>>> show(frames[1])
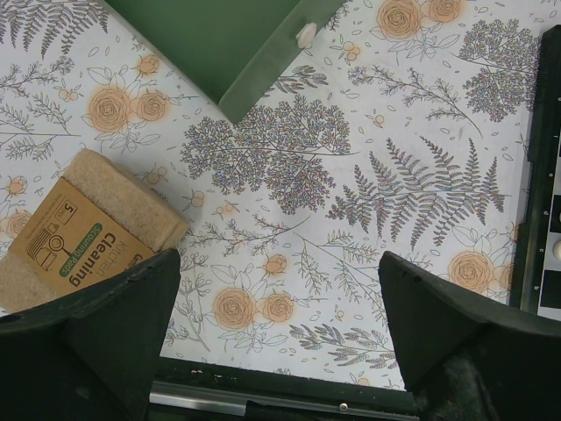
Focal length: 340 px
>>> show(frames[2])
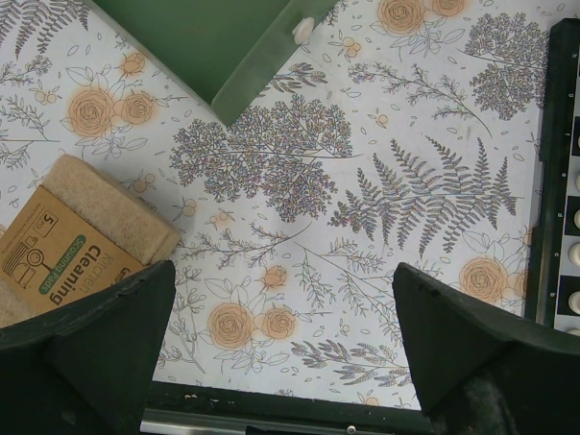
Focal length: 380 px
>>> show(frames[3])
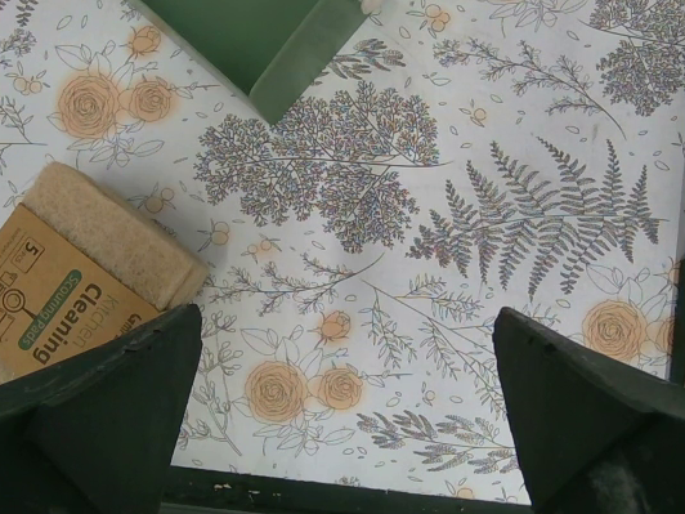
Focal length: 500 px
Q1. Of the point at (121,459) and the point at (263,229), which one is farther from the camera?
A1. the point at (263,229)

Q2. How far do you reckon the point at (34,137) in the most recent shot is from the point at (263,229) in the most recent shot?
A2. ~6.4 inches

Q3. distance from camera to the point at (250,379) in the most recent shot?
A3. ~12.6 inches

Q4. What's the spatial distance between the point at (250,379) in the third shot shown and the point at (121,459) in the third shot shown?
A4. ~8.8 inches

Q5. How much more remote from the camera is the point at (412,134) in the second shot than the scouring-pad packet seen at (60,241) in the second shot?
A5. ~2.0 inches

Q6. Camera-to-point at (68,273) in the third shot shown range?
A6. ~10.6 inches

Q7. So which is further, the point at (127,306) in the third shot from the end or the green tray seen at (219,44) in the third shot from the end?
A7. the green tray seen at (219,44) in the third shot from the end

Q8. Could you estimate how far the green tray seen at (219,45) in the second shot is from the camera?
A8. ~12.6 inches

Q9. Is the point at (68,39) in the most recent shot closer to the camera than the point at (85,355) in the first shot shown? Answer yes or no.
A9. no

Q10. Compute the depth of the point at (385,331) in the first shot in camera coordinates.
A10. ~12.1 inches

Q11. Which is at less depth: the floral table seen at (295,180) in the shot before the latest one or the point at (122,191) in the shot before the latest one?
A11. the point at (122,191) in the shot before the latest one

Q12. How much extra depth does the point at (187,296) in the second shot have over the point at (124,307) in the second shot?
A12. ~8.5 inches

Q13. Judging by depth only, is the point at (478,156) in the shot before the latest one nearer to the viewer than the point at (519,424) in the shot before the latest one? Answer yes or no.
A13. no

